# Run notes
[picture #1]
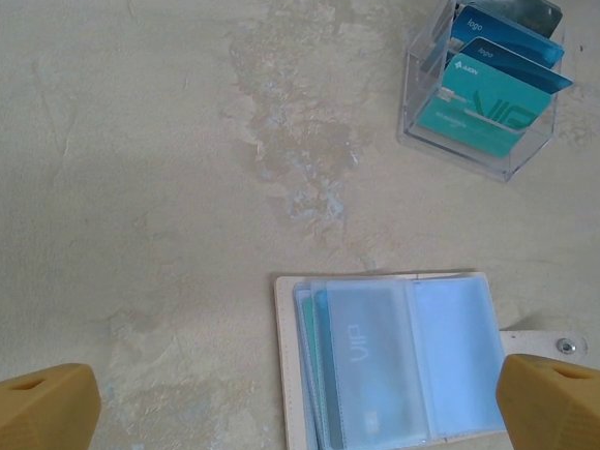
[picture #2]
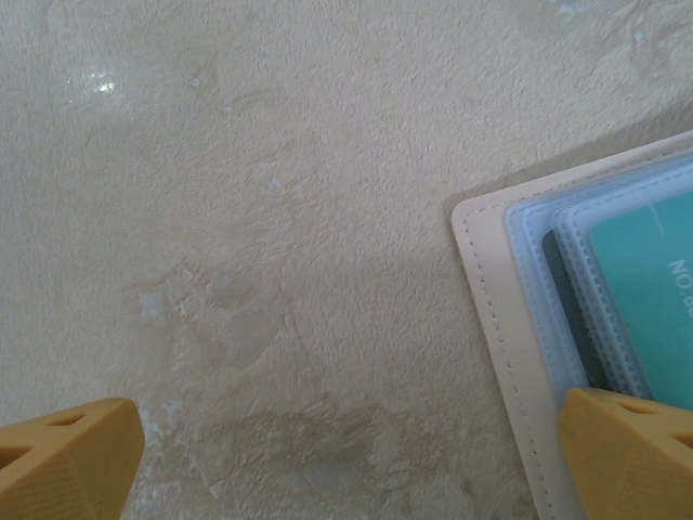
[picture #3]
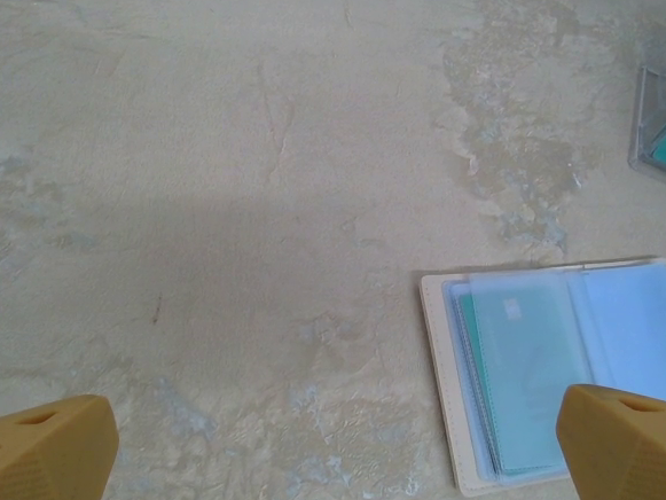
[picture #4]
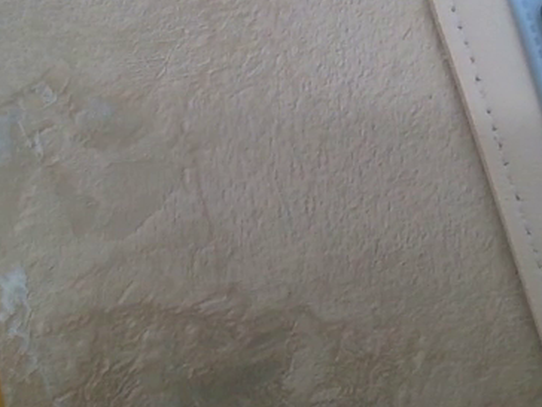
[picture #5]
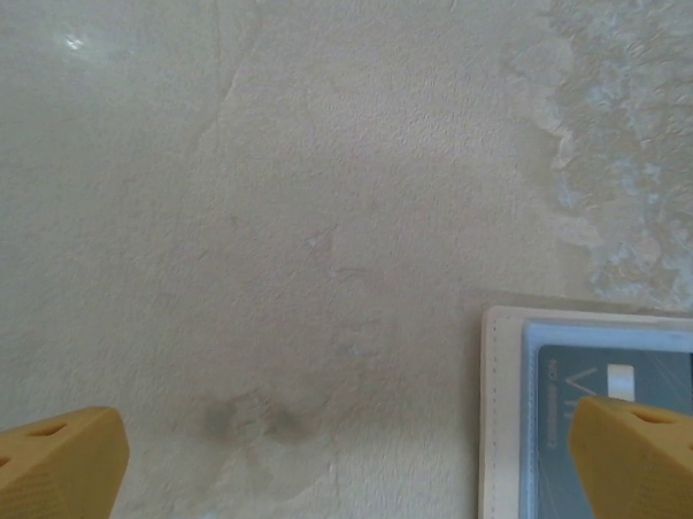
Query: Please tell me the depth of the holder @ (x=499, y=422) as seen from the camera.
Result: Estimated at 139 mm.
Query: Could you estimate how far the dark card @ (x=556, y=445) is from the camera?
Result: Its depth is about 135 mm.
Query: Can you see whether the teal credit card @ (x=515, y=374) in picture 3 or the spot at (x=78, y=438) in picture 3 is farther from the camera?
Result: My answer is the teal credit card @ (x=515, y=374) in picture 3.
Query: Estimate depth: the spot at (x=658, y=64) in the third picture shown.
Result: Close to 328 mm.
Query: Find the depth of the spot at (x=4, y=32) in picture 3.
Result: Maybe 250 mm.
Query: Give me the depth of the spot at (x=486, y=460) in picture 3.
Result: 213 mm.
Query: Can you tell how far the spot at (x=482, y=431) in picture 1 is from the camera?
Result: It's 259 mm away.
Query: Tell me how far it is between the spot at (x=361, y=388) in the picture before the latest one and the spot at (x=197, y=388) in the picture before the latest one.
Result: 29 mm
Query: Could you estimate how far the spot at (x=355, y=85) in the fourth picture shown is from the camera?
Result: Around 99 mm.
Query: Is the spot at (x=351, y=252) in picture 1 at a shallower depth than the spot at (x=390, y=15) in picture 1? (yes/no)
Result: Yes
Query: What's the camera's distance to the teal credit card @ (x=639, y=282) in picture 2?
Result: Approximately 85 mm.
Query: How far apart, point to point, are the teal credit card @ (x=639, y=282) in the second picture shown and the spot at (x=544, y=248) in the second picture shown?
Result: roughly 19 mm
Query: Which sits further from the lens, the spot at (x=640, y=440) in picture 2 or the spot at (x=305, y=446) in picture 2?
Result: The spot at (x=305, y=446) in picture 2, by depth.
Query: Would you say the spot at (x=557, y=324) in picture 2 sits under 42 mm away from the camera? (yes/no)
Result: No
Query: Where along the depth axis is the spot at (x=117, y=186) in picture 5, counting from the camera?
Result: Its depth is about 139 mm.
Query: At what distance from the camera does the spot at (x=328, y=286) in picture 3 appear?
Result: Close to 232 mm.
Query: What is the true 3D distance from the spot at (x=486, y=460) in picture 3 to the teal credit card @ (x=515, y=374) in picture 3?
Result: Roughly 44 mm in a straight line.
